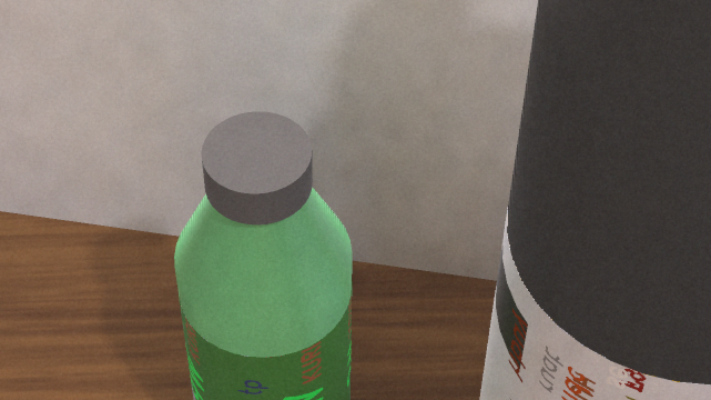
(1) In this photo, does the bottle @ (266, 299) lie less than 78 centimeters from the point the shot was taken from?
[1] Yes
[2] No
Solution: [1]
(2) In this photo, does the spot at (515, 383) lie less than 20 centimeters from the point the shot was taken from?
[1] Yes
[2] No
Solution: [2]
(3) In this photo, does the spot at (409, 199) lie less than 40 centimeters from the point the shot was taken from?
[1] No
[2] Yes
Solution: [1]
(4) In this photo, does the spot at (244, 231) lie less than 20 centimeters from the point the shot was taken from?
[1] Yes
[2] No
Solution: [2]
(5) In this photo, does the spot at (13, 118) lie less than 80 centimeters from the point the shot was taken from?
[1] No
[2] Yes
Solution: [2]
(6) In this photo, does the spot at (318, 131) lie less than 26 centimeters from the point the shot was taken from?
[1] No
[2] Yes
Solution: [1]
